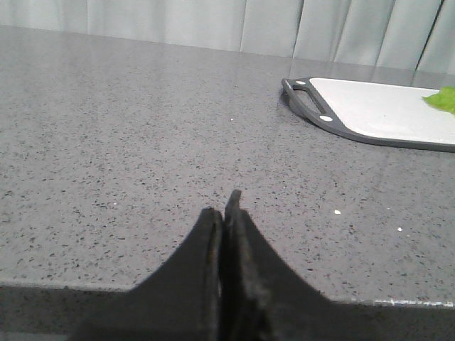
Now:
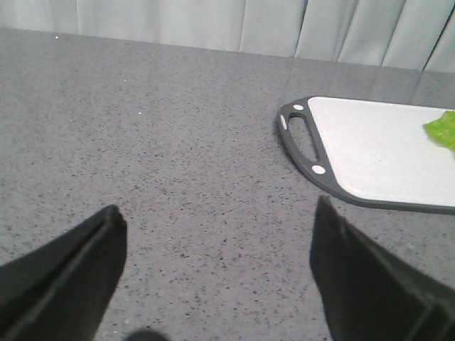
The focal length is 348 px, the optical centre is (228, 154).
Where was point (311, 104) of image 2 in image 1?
[313, 81]
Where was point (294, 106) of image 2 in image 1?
[297, 81]
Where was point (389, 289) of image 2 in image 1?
on the gripper
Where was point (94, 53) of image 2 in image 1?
[103, 45]
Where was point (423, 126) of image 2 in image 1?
[423, 98]
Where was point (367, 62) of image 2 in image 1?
[362, 63]
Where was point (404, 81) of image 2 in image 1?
[399, 75]
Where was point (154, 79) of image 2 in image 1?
[160, 62]
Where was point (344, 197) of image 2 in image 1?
[353, 136]
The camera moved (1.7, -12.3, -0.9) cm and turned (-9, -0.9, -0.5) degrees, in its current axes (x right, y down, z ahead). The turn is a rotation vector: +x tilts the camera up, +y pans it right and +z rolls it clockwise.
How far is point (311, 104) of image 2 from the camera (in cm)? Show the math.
In image 1: (313, 81)
Lens distortion: small
Corrected for the turn = (313, 81) rotated by (9, 0.9, 0.5) degrees = (324, 22)
Parallax in y = 22 - 104 = -82 px
Pixels from centre = 22 - 154 = -132 px
Depth = (focal length × move down - pixels from centre × move ahead) / parallax = (348 × (-12.3) - (-132) × (-0.9)) / (-82) = (-4280.4 - 118.8) / (-82) = -4399.2 / (-82) = 53.6 cm
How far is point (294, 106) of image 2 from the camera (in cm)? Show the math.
In image 1: (297, 81)
Lens distortion: small
Corrected for the turn = (297, 81) rotated by (9, 0.9, 0.5) degrees = (307, 22)
Parallax in y = 22 - 106 = -84 px
Pixels from centre = 22 - 154 = -132 px
Depth = (focal length × move down - pixels from centre × move ahead) / parallax = (348 × (-12.3) - (-132) × (-0.9)) / (-84) = (-4280.4 - 118.8) / (-84) = -4399.2 / (-84) = 52.4 cm
